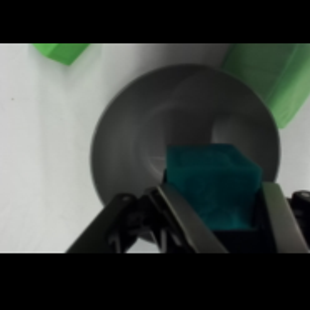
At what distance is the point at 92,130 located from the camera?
0.788ft

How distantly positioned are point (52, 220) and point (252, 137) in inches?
10.33

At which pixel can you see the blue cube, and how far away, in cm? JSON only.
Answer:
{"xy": [210, 182], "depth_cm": 11.1}

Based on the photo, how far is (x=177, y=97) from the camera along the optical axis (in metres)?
0.217

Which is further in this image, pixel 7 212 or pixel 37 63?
pixel 7 212

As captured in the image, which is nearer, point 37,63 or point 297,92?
point 297,92

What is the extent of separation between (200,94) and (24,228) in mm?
277

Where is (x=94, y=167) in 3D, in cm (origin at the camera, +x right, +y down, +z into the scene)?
(-5.6, 1.2, 18.9)

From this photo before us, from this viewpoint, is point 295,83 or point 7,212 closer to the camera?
point 295,83

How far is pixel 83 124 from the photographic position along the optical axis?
23.8cm

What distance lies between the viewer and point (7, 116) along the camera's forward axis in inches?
9.27

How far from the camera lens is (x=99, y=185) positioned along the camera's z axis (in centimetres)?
19.4

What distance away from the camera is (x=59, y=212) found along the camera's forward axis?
26.4cm

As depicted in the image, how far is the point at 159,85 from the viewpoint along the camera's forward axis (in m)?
0.197

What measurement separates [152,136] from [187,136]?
0.041 meters

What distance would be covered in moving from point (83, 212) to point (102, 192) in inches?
3.46

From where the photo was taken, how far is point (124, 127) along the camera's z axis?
214 millimetres

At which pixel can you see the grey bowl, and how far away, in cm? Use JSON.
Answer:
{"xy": [140, 140], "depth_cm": 23.5}

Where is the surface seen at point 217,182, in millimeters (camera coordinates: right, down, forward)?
(35, 15, 111)
